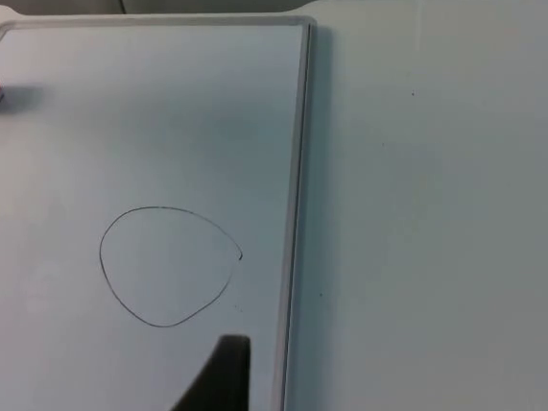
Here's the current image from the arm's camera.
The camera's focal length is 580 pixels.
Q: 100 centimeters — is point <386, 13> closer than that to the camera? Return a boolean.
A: True
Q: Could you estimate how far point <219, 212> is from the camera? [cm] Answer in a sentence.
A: Measured from the camera, point <219, 212> is 49.9 centimeters away.
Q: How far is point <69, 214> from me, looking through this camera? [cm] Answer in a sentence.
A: The depth of point <69, 214> is 51.0 centimeters.
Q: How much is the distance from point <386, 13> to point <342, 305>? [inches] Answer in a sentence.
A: Between point <386, 13> and point <342, 305>, the distance is 16.0 inches.
